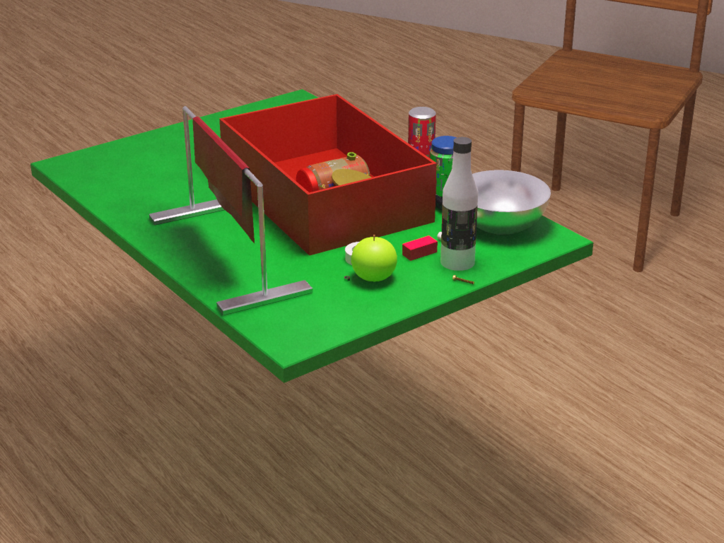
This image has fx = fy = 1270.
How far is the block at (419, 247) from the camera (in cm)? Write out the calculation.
Real span ≈ 6.6 cm
Edges: (402, 253), (437, 242)
Span in pixels = √((437 − 402)² + (253 − 242)²) = 37 px
Distance = focal length × real span / span in pixels = 1270 × 6.6 / 37 = 226.5 cm
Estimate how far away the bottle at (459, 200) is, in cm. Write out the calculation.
Real span ≈ 23.8 cm
Edges: (457, 270), (462, 137)
Span in pixels = √((462 − 457)² + (270 − 137)²) = 133 px
Distance = focal length × real span / span in pixels = 1270 × 23.8 / 133 = 227.3 cm
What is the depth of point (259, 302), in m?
2.090
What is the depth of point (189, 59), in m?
5.022
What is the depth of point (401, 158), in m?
2.396
